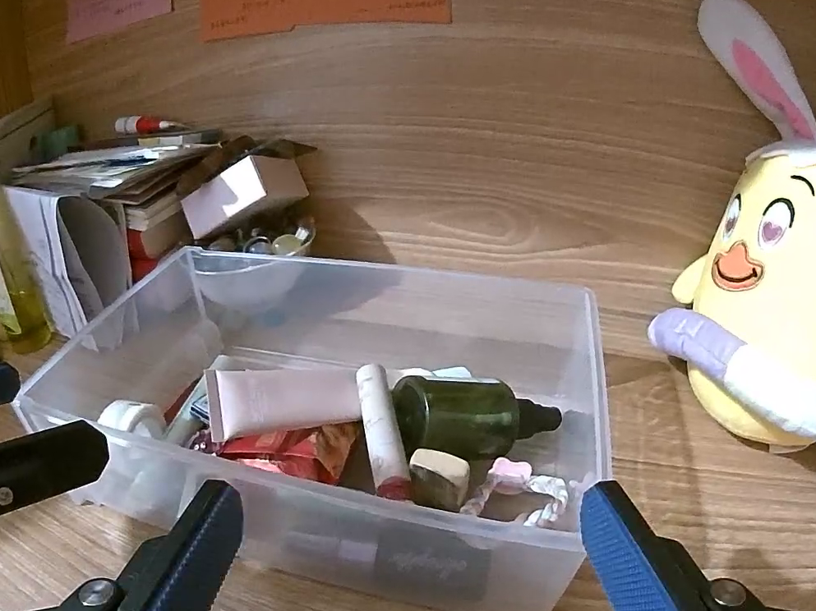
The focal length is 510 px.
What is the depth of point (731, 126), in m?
0.271
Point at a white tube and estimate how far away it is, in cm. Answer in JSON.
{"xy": [387, 459], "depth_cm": 21.0}
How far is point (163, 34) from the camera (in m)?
0.341
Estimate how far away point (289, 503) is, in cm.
16.4
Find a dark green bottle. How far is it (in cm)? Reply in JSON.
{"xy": [469, 419], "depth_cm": 22.7}
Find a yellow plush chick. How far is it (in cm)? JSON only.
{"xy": [798, 292], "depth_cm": 19.1}
